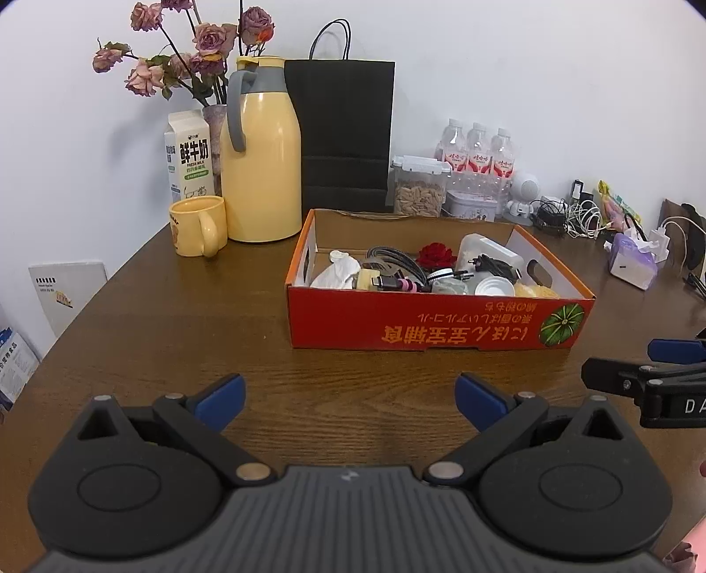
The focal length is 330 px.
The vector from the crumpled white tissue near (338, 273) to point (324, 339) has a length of 71 mm.
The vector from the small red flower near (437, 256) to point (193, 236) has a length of 363 mm.
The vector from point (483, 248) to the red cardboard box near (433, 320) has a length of 167 mm.
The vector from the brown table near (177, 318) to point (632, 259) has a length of 776 mm.
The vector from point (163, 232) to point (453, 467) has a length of 664 mm.
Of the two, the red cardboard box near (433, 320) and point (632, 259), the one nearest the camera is the red cardboard box near (433, 320).
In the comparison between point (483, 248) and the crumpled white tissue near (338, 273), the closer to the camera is the crumpled white tissue near (338, 273).
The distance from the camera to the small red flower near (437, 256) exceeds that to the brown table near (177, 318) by 94 mm.
